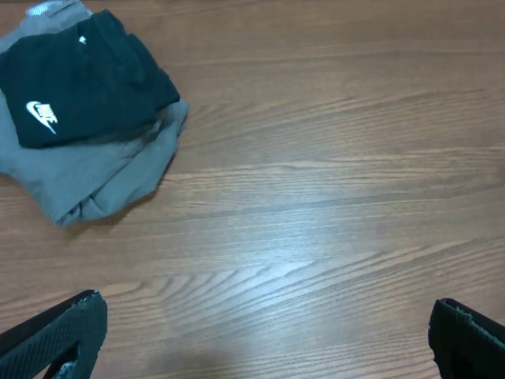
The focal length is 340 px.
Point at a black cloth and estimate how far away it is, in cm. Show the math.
Location: (87, 87)
Edges: (8, 107), (153, 59)
Size in pixels = √((153 - 8)² + (107 - 59)²) = 153 px
Real size ≈ 18.6 cm
Distance from the camera = focal length × real size / size in pixels = 340 × 18.6 / 153 = 41.3 cm
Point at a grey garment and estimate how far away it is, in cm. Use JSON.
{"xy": [85, 178], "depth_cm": 43.3}
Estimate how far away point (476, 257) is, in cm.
54.0
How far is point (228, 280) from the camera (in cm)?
49.3
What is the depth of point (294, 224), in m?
0.530
